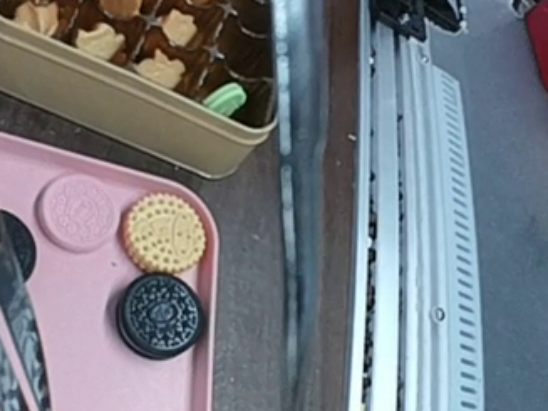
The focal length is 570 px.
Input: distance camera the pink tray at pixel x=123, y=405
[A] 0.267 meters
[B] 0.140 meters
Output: A
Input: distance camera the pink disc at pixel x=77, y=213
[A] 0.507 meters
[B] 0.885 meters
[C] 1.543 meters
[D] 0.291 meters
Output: D
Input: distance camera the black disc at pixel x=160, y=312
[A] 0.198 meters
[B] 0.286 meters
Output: B
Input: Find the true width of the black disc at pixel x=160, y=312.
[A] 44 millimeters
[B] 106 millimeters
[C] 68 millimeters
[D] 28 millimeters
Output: A
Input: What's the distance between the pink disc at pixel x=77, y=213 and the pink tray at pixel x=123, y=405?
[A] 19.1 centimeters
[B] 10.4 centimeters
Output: B
